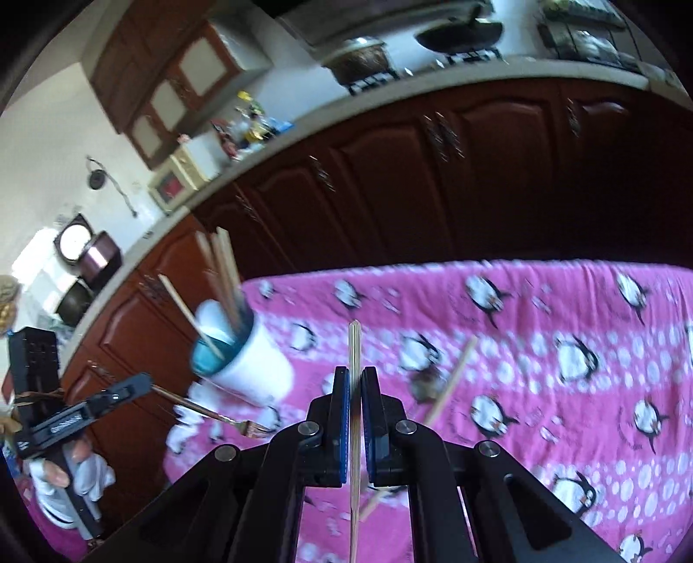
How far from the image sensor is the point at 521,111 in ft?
1.508

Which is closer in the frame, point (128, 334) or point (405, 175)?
point (405, 175)

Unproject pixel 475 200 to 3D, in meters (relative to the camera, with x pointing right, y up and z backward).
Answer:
(0.401, 0.342, -0.735)

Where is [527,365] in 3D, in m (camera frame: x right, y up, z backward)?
(0.188, -0.061, -0.233)

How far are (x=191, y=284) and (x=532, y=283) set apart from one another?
1333 millimetres

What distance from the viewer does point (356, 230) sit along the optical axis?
0.987m

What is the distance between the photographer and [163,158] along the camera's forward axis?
50.03 inches

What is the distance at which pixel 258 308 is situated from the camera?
49.5 cm

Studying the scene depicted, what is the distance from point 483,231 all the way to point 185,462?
1023 mm

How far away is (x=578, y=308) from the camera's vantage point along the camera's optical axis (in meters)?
0.208

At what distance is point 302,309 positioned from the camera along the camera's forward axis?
437mm

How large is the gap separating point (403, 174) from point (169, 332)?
3.829 ft

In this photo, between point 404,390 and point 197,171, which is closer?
point 404,390

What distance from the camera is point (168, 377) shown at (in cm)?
100.6

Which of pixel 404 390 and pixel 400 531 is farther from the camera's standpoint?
pixel 404 390

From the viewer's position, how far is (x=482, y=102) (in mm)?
490

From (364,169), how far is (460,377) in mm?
735
